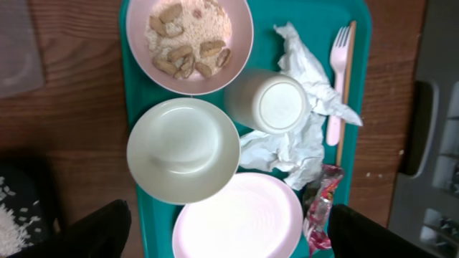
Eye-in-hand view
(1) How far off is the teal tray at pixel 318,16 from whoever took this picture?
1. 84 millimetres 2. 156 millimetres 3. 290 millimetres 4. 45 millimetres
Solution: 3. 290 millimetres
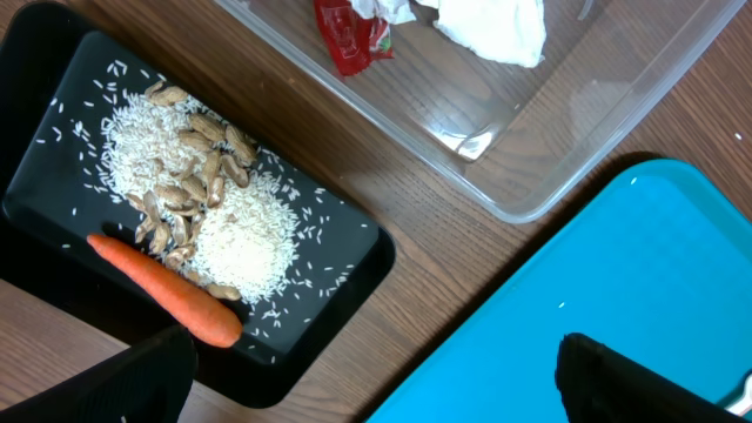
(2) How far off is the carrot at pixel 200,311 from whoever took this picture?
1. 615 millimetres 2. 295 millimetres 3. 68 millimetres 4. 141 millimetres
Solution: 2. 295 millimetres
